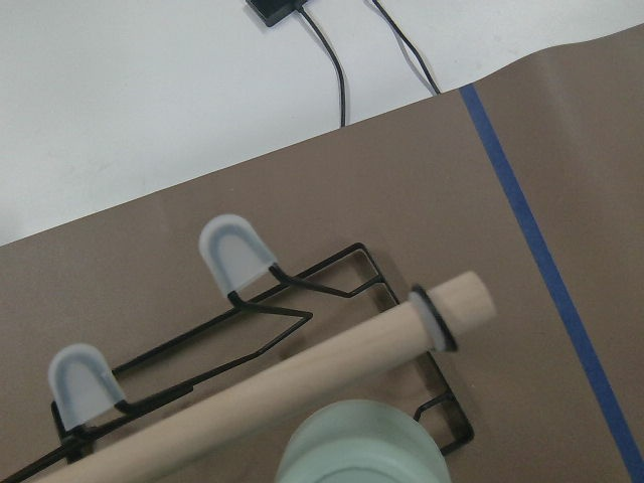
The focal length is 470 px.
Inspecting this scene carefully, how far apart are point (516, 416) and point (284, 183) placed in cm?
21.1

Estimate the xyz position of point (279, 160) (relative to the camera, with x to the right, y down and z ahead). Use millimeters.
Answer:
(-31, -60, 338)

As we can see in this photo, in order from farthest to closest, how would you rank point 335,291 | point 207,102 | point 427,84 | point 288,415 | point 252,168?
point 207,102
point 427,84
point 252,168
point 335,291
point 288,415

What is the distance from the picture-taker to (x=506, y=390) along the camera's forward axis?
0.918ft

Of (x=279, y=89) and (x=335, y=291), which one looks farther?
(x=279, y=89)

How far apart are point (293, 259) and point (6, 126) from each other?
0.399 m

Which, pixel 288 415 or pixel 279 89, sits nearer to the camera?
pixel 288 415

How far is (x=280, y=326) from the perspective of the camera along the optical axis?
12.13 inches

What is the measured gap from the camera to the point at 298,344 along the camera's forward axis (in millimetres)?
304

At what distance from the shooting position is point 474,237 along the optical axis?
0.303 metres

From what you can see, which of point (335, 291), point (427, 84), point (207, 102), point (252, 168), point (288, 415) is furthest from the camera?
point (207, 102)

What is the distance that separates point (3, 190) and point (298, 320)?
381 millimetres

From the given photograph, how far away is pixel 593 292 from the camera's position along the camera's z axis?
285mm

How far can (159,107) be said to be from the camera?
483 millimetres

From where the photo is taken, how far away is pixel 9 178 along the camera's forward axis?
1.607 feet

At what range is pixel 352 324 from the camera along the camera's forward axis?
30.1cm

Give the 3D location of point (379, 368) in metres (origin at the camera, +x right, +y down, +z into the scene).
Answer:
(0.015, 0.033, 0.122)

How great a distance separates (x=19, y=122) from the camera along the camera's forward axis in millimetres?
505

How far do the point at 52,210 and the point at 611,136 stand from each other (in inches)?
19.42

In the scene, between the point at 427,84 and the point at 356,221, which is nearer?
the point at 356,221

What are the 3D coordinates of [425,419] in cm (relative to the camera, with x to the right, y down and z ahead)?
(6.2, 10.6, 28.1)

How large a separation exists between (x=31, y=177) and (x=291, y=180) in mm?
321

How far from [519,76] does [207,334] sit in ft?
0.903
